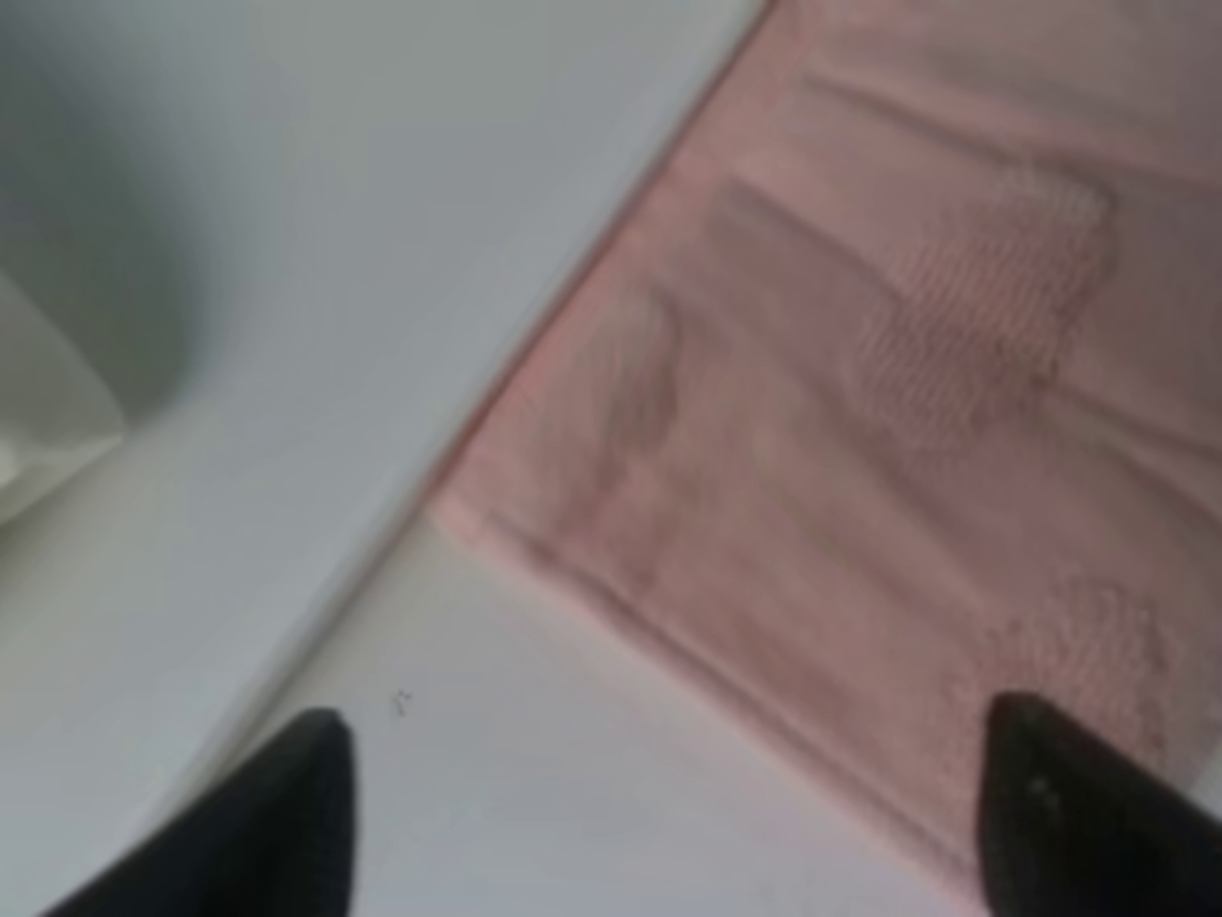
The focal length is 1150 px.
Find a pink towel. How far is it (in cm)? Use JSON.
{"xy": [863, 430], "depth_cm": 20.6}
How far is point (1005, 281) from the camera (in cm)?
20.5
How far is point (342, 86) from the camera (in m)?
0.23
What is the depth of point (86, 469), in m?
0.23
